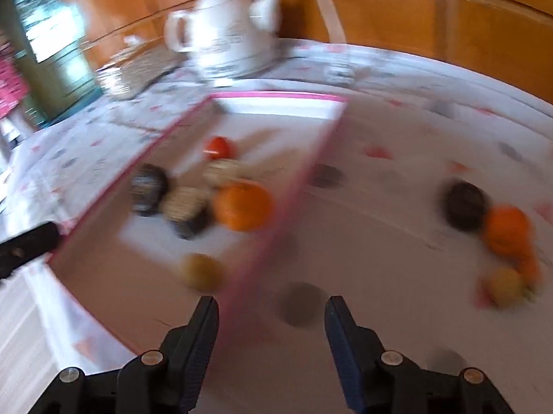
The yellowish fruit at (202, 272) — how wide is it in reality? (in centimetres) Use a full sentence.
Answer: To fit around the yellowish fruit at (202, 272), the fingers should spread 3.0 cm.
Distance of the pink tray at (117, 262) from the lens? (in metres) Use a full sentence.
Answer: The pink tray at (117, 262) is at a depth of 0.226 m.
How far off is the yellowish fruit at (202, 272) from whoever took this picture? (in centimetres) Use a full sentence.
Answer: Relative to the camera, the yellowish fruit at (202, 272) sits at a depth of 17.8 cm.
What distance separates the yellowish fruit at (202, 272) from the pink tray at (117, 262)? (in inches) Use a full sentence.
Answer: The straight-line distance between the yellowish fruit at (202, 272) and the pink tray at (117, 262) is 4.1 in.
